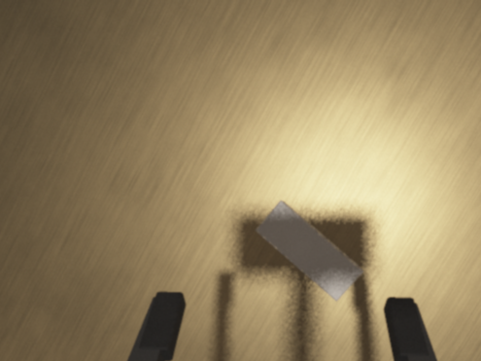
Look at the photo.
Camera view: the block at (309, 250) left or right of the gripper? Use a full sentence.
Answer:
The block at (309, 250) lies to the gripper's right.
Is the gripper going to be short of the block at (309, 250) even after moving 2 inches in the direction it points? Return a boolean.
Answer:
true
Please report the distance between the lens and the spot at (202, 160). Use a full sentence.
Answer:
By my estimate, the spot at (202, 160) is 9.0 inches from the camera.
